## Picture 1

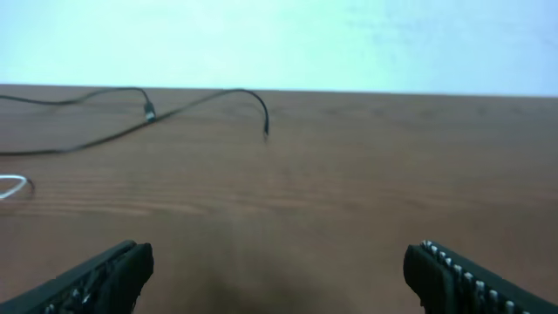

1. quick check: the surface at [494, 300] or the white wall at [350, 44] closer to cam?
the surface at [494, 300]
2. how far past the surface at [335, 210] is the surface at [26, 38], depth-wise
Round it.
17 cm
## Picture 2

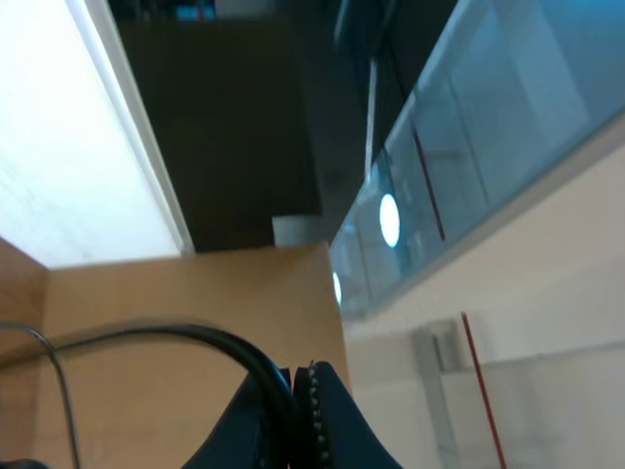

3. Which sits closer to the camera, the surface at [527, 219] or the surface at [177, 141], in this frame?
the surface at [177, 141]
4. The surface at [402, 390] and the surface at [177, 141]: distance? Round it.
324 cm
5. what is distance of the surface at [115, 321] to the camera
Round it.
108 cm
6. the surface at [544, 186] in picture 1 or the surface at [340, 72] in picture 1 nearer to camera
the surface at [544, 186] in picture 1
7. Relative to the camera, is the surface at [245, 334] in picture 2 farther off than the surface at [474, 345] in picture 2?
no
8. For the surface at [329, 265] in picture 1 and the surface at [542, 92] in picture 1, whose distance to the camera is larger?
the surface at [542, 92] in picture 1
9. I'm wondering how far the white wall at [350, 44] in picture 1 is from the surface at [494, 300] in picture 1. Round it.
58 cm
